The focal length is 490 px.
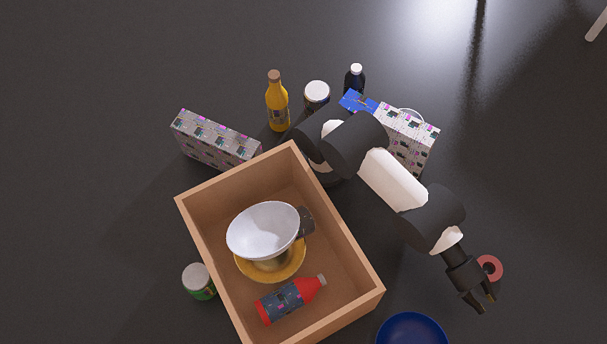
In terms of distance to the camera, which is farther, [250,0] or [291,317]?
[250,0]

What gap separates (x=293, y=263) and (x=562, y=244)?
68.6 cm

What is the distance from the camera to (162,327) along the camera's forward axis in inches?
46.50

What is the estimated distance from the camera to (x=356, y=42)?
1541 mm

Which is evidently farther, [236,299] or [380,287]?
[236,299]

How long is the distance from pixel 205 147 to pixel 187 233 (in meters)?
0.231

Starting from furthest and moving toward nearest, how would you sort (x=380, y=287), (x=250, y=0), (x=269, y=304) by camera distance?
(x=250, y=0) > (x=269, y=304) > (x=380, y=287)

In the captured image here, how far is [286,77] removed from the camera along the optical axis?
148.9cm

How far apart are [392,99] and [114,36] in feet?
2.961

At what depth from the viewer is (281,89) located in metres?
1.260

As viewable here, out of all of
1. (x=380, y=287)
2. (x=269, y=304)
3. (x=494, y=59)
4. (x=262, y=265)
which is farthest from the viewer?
(x=494, y=59)

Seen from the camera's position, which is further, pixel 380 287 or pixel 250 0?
pixel 250 0

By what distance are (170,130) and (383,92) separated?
2.077 ft

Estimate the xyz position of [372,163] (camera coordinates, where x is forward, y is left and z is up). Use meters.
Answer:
(1.060, -0.149, 0.019)

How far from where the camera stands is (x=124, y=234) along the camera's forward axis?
1.284 m

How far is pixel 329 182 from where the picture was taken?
1.301 metres

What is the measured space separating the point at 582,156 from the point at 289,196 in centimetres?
81.5

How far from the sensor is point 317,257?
1.244 meters

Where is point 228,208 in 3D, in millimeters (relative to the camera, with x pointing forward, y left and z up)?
(1249, 190, -92)

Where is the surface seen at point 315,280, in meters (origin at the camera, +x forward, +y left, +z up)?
(1.172, -0.028, -0.259)

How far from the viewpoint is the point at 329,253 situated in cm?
124.9

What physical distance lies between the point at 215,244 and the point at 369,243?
1.300ft

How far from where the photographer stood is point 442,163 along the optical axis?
4.442 ft
